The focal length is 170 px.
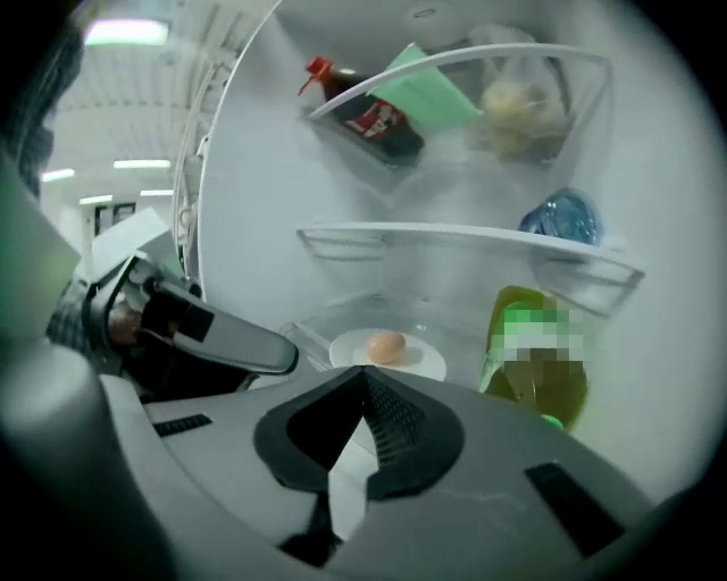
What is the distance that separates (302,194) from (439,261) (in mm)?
329

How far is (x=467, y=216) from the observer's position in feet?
1.103

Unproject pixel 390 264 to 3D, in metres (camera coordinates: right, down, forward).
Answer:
(0.070, -0.062, 0.475)

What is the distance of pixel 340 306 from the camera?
0.388 metres

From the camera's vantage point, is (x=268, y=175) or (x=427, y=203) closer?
(x=268, y=175)

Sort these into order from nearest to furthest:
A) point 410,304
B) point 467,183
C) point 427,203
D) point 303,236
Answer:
point 303,236, point 467,183, point 427,203, point 410,304

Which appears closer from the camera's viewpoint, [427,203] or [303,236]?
[303,236]

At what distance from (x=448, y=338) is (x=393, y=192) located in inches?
15.55

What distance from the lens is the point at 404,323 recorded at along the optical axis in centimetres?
40.3

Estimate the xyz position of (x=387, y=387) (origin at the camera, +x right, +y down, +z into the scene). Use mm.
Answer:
(11, 50, 78)

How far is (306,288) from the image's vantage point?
30.8 cm

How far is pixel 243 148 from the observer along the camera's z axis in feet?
0.543

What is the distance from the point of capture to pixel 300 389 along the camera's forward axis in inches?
2.89

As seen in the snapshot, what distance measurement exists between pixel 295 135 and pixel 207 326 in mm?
299

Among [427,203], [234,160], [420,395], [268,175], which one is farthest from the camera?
[427,203]

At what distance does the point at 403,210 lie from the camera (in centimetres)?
42.5

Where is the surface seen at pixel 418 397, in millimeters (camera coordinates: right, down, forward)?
(24, 49, 67)

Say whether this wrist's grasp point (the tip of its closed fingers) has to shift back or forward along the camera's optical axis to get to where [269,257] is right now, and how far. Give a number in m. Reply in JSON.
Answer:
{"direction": "forward", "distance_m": 0.136}

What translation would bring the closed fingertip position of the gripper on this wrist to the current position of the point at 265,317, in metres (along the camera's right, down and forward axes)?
(-0.154, -0.005, 0.147)

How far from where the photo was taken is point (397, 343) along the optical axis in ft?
0.673

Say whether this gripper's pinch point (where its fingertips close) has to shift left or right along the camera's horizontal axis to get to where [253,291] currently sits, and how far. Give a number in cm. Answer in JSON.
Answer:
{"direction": "left", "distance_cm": 16.0}

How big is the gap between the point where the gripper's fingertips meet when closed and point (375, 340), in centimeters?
10.6

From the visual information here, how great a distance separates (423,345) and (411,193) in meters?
0.366

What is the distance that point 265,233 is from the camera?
22.8cm

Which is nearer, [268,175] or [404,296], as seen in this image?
[268,175]

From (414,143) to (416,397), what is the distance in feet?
1.462

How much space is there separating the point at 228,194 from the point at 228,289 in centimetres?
12.9
